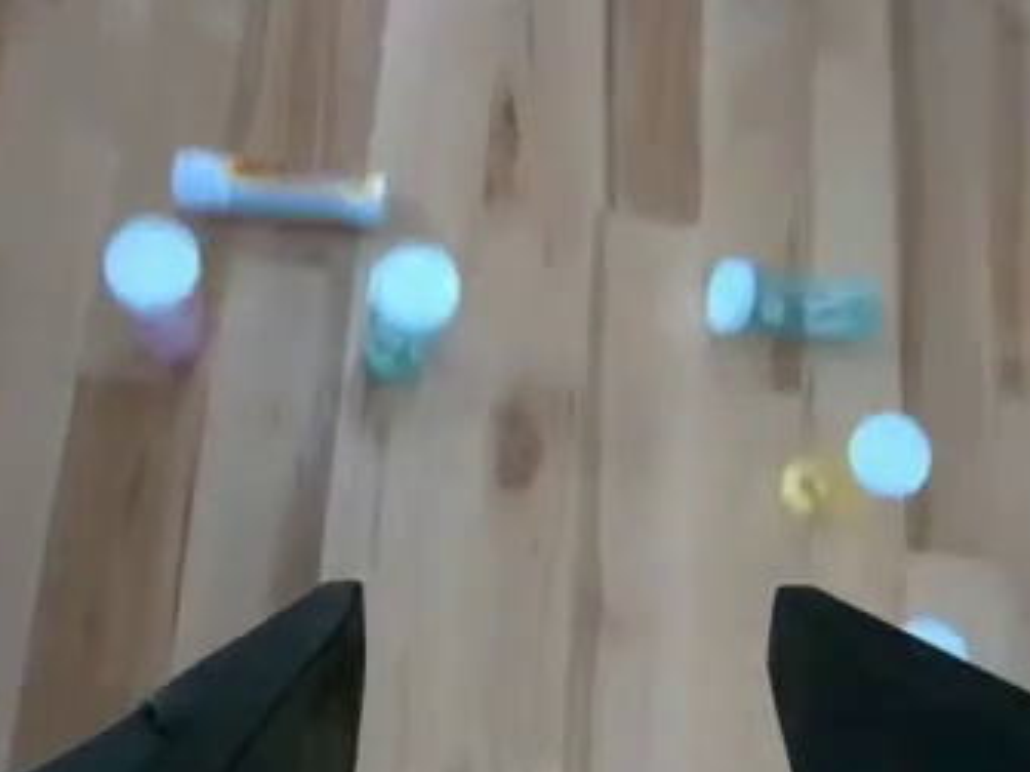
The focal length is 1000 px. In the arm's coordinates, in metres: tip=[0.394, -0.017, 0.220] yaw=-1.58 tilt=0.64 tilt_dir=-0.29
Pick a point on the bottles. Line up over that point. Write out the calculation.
Bottles: pixel (407, 299)
Where the gripper would land: (388, 698)
Offset right in the image ≈ -0.003 m
Offset up in the image ≈ 0.114 m
Image right, in the arm's axes = (cos(yaw), sin(yaw)) = (cos(-1.58), sin(-1.58)) = (-0.009, -1.000)
Image up, in the arm's axes = (-sin(yaw), cos(yaw)) = (1.000, -0.009)
Move = offset right * image right + offset up * image up = -0.003 * (-0.009, -1.000) + 0.114 * (1.000, -0.009) = (0.114, 0.002) m
New position = tip + move = (0.394, -0.017) + (0.114, 0.002) = (0.508, -0.015) m
Length of the move = sqrt(0.114^2 + 0.002^2) = 0.114 m
Lined up to begin with (within 0.02 m)? 0.114 >= 0.02, so no
